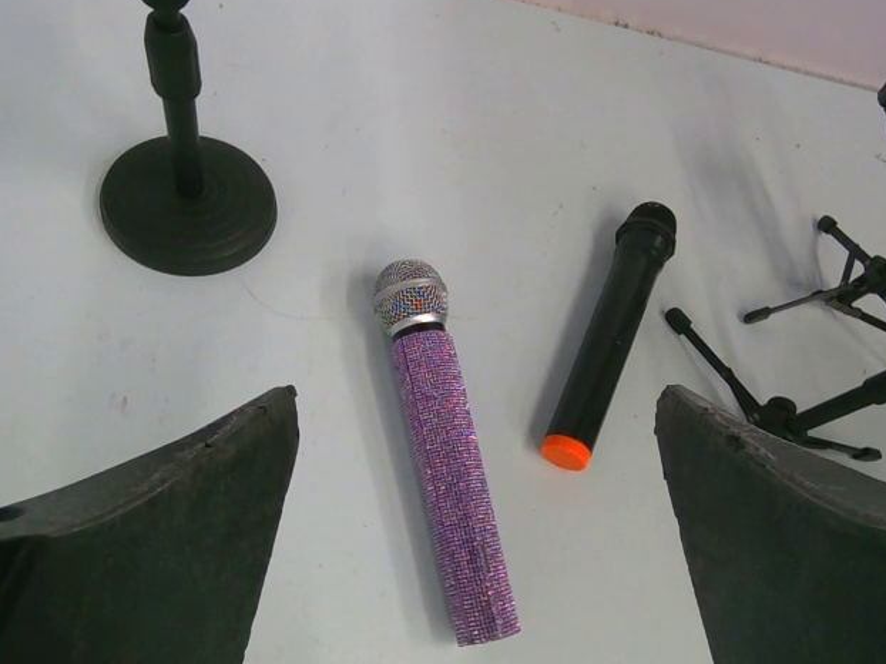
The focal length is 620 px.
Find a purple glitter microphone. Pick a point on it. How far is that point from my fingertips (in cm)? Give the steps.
Where the fingertips would meet: at (476, 401), depth ≈ 14.9 cm
Purple glitter microphone: at (452, 465), depth ≈ 35.9 cm
Forward = object depth − fingertip depth = 35.9 − 14.9 = 21.0 cm
Right of the fingertips ≈ -1.6 cm
Down from the fingertips ≈ 6.4 cm
Distance = √(forward² + right² + down²) = √(21.0² + (-1.6)² + 6.4²) = 22.0 cm
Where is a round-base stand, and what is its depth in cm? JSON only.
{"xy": [185, 201], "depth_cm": 40.4}
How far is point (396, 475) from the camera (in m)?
0.384
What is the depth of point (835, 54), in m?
0.805
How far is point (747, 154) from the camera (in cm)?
66.5
